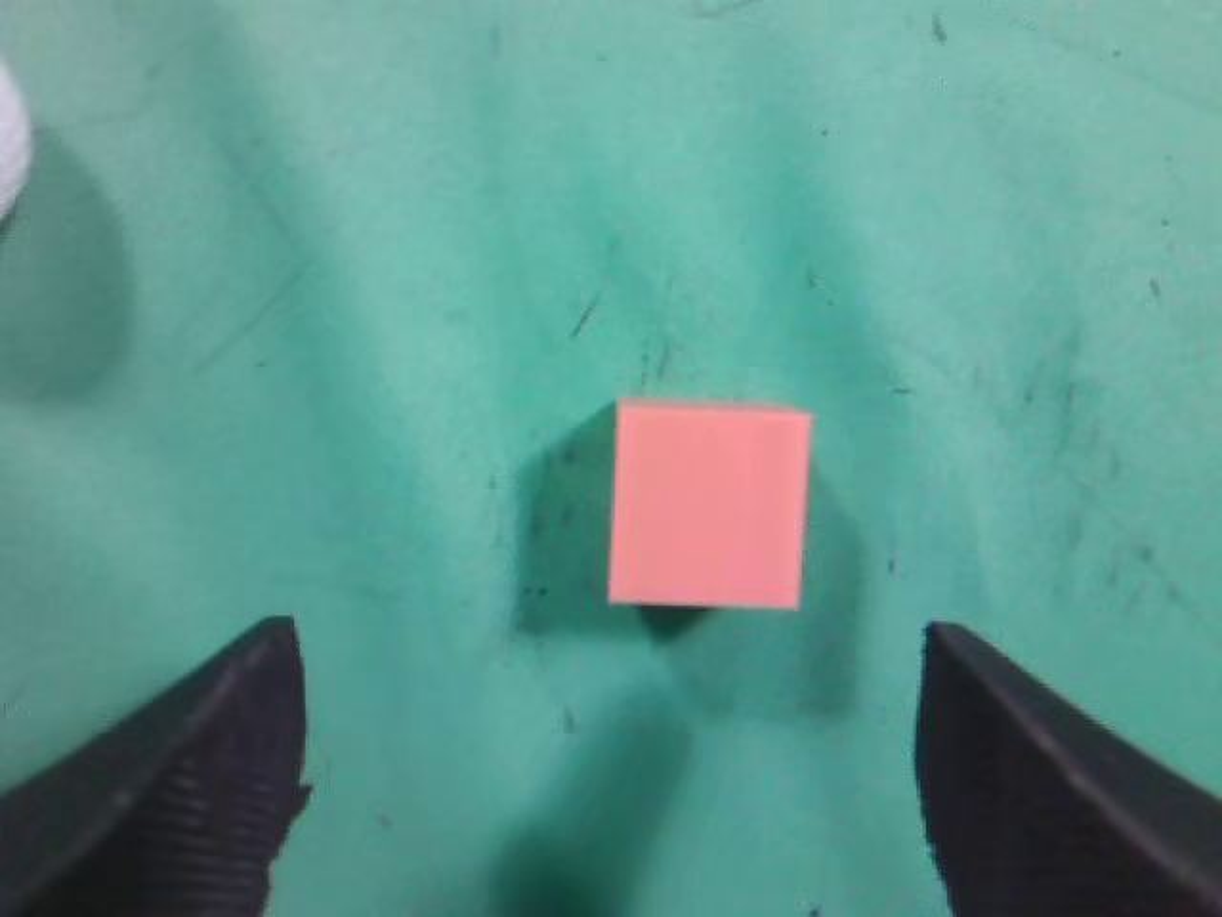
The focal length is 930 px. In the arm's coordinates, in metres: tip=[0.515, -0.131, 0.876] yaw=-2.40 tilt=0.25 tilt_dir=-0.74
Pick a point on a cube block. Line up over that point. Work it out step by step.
Cube block: pixel (709, 505)
Spot straight below the gripper: (606, 551)
Error right in the picture ≈ 0.016 m
Error up in the picture ≈ 0.007 m
Picture right, in the arm's axes = (cos(yaw), sin(yaw)) = (cos(-2.40), sin(-2.40)) = (-0.737, -0.675)
Picture up, in the arm's axes = (-sin(yaw), cos(yaw)) = (0.675, -0.737)
Move = error right × picture right + error up × picture up = 0.016 × (-0.737, -0.675) + 0.007 × (0.675, -0.737) = (-0.007, -0.016) m
Goal = tip + move = (0.515, -0.131) + (-0.007, -0.016) = (0.508, -0.147) m
Distance to move = √((-0.007)² + (-0.016)²) = 0.017 m
Lined up already (within 0.02 m)? 0.017 < 0.02, so yes
